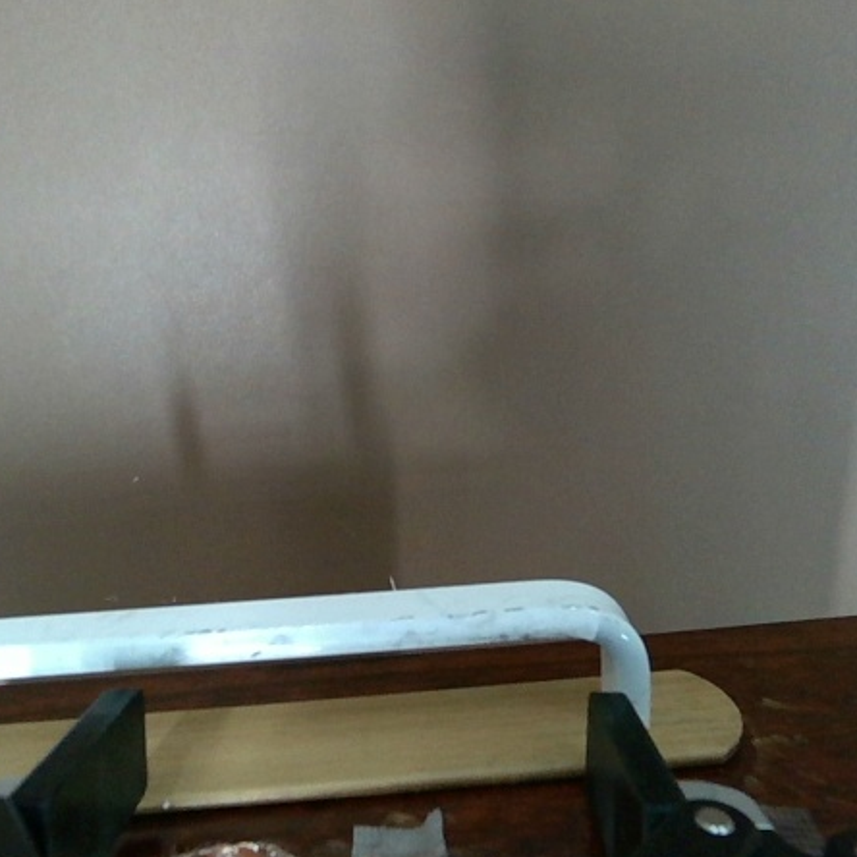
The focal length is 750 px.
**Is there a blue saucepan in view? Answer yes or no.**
no

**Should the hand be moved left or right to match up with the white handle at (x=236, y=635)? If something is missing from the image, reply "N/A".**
left

